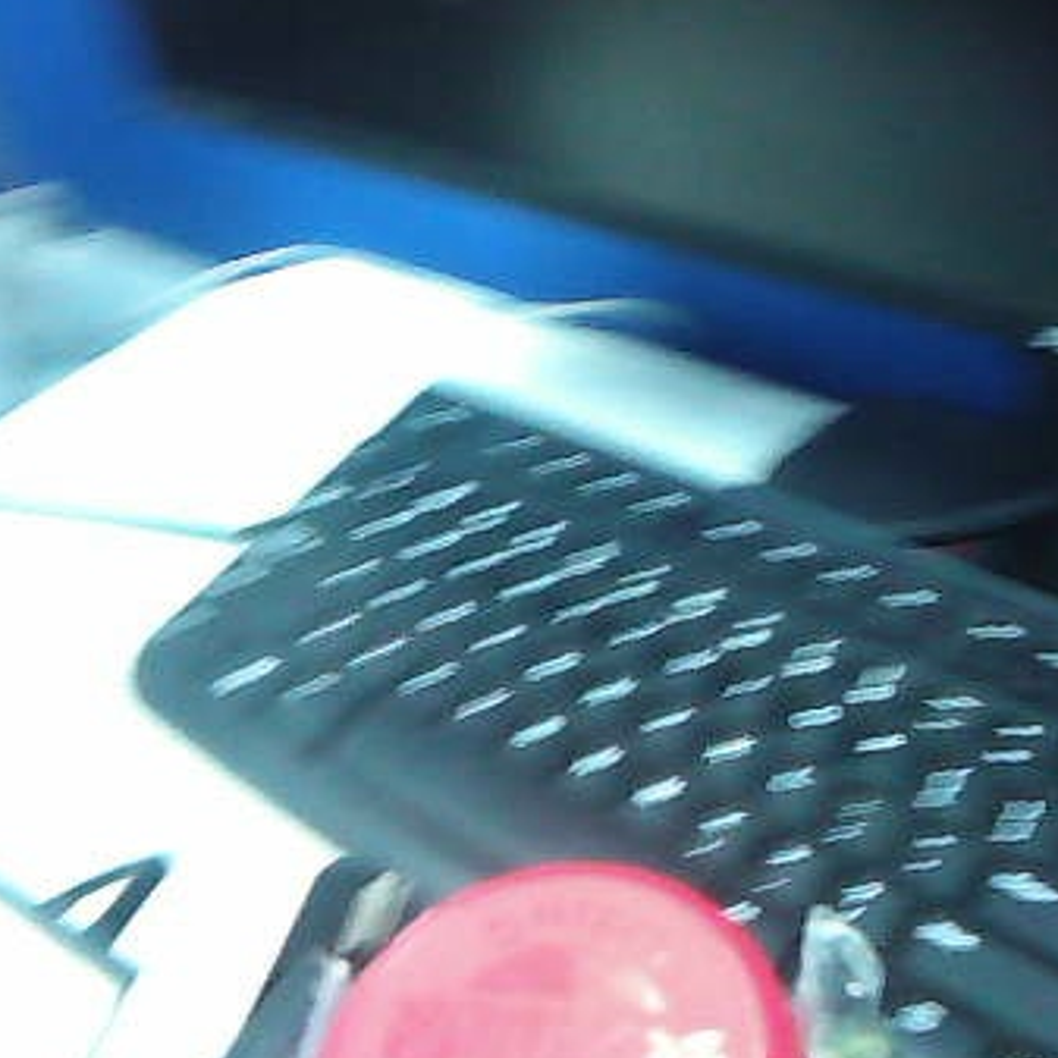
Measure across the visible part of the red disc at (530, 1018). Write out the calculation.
True size ≈ 2.9 cm
Edge pixels: (331, 1018), (798, 1018)
Apparent size = 798 - 331 = 467 px
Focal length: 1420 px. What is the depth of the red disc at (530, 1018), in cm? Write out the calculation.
Depth = focal length * true size / apparent size = 1420 * 2.9 / 467 = 8.8 cm
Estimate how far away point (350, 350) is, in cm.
58.1
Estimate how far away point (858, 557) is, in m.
0.411
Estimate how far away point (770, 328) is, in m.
0.548
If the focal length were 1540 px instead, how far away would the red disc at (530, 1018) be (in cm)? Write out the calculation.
Depth = focal length * true size / apparent size = 1540 * 2.9 / 467 = 9.6 cm
